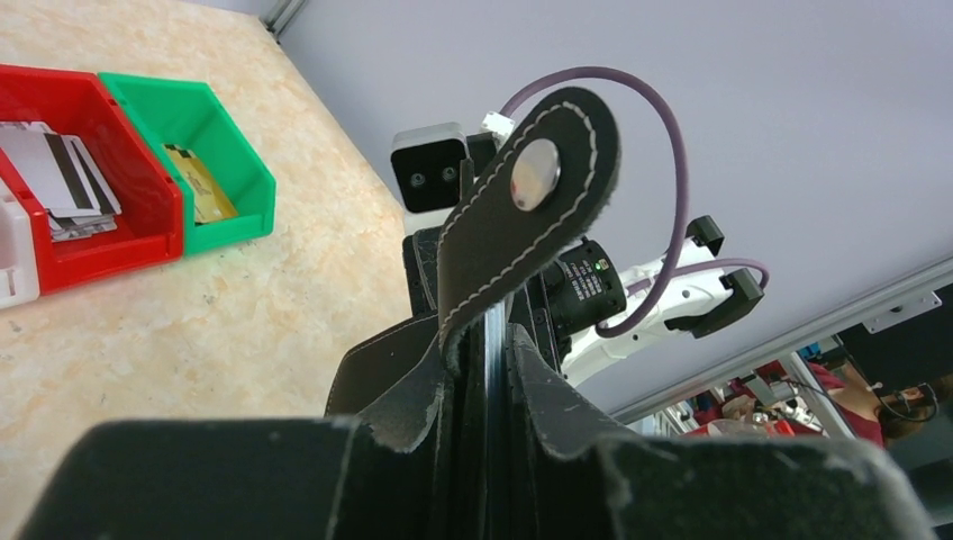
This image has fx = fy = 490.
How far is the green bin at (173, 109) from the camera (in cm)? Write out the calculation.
True span ≈ 18.3 cm
Opposite edges: (163, 79), (241, 240)
Span in pixels = √((241 - 163)² + (240 - 79)²) = 179 px
Distance = focal length × true span / span in pixels = 490 × 18.3 / 179 = 50.1 cm
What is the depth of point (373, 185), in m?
0.873
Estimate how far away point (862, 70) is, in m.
0.686
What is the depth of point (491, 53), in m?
0.841
